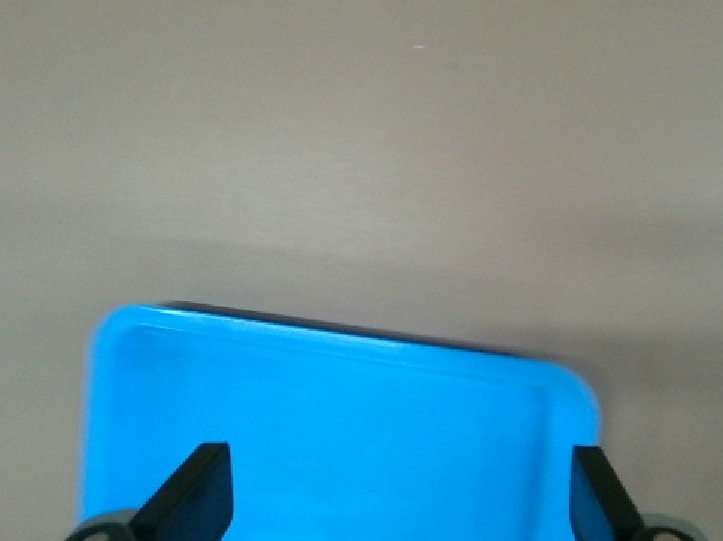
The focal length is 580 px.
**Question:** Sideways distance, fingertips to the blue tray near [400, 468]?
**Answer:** left by 1.5 cm

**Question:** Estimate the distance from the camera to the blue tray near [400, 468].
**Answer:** 39.1 cm

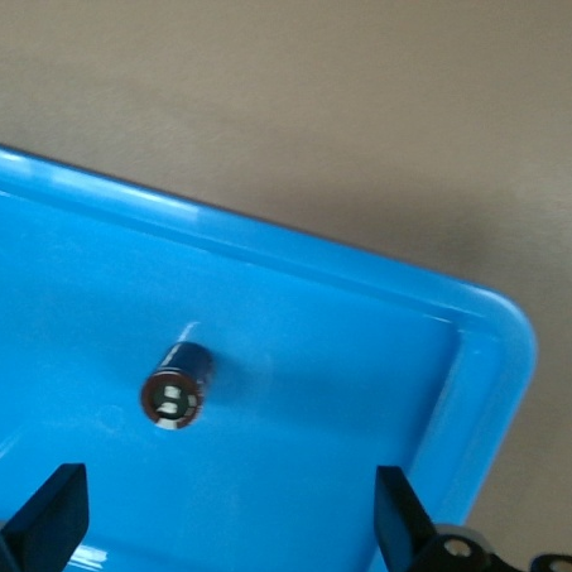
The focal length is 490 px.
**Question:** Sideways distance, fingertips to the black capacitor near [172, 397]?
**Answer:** left by 3.1 cm

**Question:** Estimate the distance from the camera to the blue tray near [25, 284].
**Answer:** 25.9 cm

